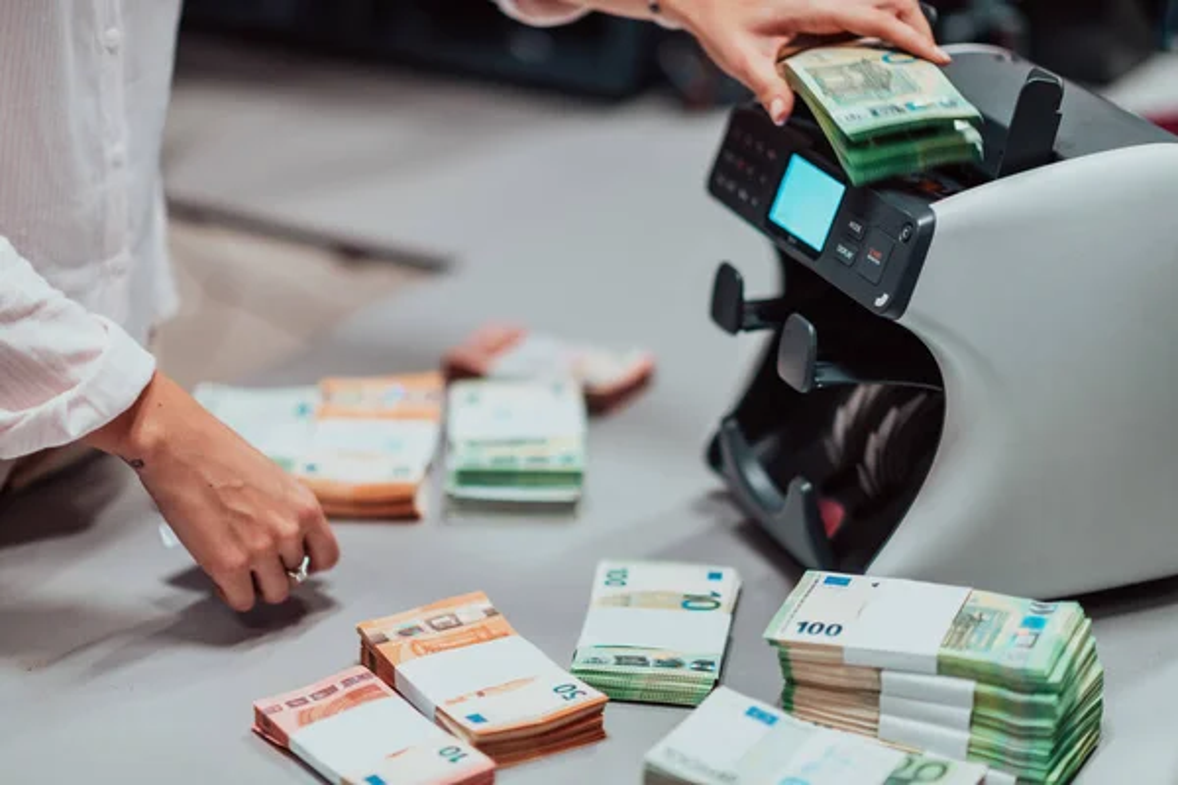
1. Grasp planning: width of the money counting machine in cm? Just the number.
27.2
2. I need the length of the banknote bundle at pixel column 481, row 680. Give it in cm. Just the number.
13.0
3. Distance, the money counting machine at pixel column 963, row 348 to the banknote bundle at pixel column 481, row 680 in cm? Just the number.
28.6
4. What's the distance to the banknote bundle at pixel column 481, row 680 from the camera position in cm? Just the number.
118.4
5. What depth does the camera see the money counting machine at in cm? Just the number.
119.3
